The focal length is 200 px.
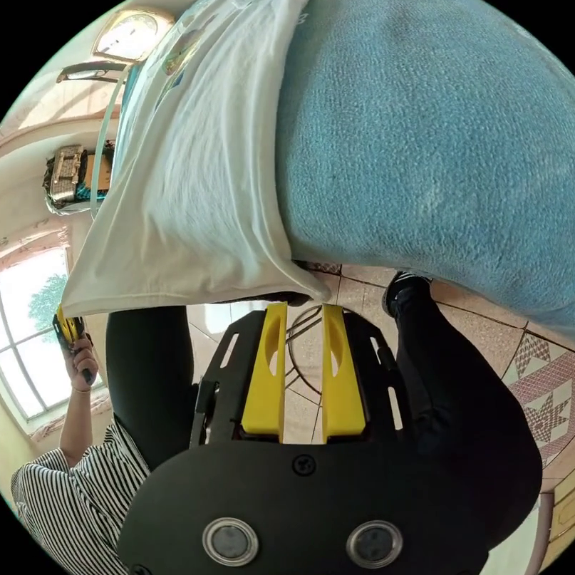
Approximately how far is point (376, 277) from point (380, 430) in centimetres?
57.7

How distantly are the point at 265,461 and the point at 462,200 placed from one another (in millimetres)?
99

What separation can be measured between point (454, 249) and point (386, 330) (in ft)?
1.944

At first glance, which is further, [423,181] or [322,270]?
[322,270]

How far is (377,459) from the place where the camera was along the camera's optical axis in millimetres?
37

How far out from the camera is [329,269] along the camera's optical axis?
2.205 ft

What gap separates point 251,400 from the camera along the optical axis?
0.209 ft

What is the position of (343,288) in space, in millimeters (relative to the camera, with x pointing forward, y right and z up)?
(647, 188, 0)

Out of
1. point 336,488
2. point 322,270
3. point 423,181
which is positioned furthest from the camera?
point 322,270

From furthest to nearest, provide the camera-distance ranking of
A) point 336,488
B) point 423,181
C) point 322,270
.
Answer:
1. point 322,270
2. point 423,181
3. point 336,488

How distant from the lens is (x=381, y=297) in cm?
56.4

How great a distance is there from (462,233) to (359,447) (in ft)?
0.254

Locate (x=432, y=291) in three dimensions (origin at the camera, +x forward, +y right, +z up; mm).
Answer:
(457, 399, 0)

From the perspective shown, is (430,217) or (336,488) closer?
(336,488)

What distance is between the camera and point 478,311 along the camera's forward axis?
14.86 inches

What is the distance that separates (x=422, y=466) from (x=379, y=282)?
0.588m

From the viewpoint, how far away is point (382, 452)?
0.126ft

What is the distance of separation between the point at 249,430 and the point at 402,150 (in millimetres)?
109

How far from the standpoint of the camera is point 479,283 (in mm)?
61

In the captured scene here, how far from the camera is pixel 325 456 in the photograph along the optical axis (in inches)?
1.58

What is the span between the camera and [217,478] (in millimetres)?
35

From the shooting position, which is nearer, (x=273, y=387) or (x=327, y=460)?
(x=327, y=460)

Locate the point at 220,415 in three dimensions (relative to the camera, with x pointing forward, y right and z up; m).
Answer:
(0.059, -0.025, -0.044)
